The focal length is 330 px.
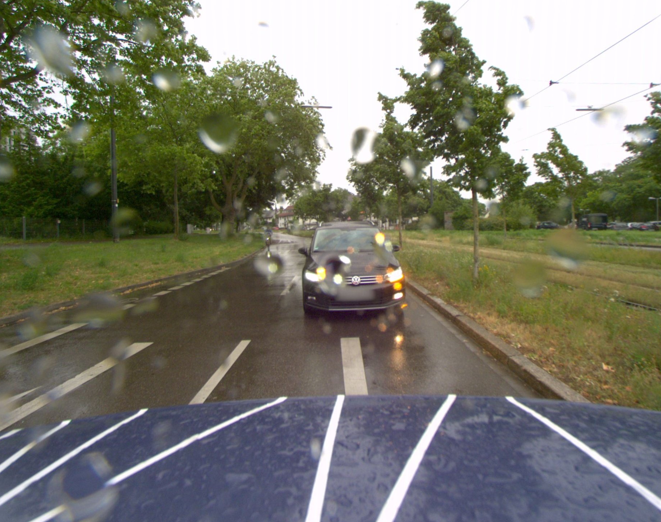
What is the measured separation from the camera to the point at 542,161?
16.8 m

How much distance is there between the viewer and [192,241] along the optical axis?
76.9ft

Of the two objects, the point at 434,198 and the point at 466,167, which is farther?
the point at 434,198

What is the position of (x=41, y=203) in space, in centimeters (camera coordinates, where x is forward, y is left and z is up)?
(2084, 1790, 365)

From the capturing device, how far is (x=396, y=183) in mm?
13459

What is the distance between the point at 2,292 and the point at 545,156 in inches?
844

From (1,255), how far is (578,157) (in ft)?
79.1

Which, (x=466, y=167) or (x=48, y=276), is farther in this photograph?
(x=48, y=276)

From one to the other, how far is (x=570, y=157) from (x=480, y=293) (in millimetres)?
13994

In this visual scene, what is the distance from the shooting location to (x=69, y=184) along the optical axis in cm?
2246

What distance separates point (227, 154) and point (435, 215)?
41.6m

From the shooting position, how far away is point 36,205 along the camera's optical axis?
20.6 m

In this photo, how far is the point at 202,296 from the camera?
8576 millimetres

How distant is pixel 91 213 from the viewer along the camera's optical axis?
25.3 m

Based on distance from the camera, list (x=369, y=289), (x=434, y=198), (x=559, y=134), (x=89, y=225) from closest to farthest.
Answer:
(x=369, y=289) → (x=559, y=134) → (x=89, y=225) → (x=434, y=198)

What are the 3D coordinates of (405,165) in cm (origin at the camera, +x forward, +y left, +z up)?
(1326, -316, 396)

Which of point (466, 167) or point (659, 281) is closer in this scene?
point (466, 167)

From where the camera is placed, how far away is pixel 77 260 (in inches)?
480

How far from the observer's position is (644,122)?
1216 centimetres

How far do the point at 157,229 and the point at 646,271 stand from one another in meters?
42.1

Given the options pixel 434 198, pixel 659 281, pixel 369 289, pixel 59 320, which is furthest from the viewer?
pixel 434 198

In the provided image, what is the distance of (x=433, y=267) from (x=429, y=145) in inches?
144

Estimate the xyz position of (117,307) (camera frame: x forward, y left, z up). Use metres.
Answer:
(7.71, 4.76, -1.01)
